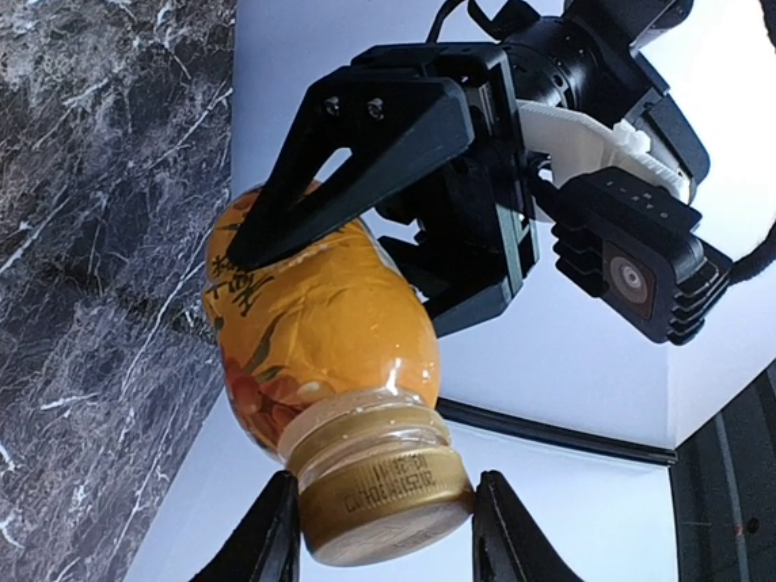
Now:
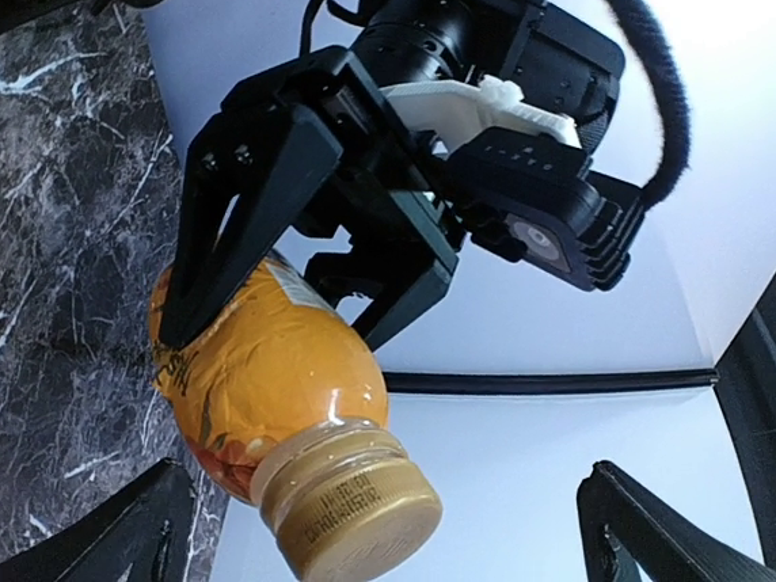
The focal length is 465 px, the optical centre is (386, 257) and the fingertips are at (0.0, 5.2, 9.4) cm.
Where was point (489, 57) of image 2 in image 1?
[600, 115]
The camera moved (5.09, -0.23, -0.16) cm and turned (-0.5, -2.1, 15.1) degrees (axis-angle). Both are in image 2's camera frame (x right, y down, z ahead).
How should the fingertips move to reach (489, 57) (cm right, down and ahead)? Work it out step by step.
In image 1: (600, 115)
Lens distortion: too large to triangulate
Estimated depth ≈ 20.2 cm
Right of the camera ≈ 4.8 cm
Down from the camera ≈ -9.4 cm
From the fingertips = (right, down, depth) - fingertips = (4.8, -9.4, 20.2) - (0.0, 5.2, 9.4) = (4.8, -14.6, 10.8) cm
If I closed now, would that point be between the fingertips? no
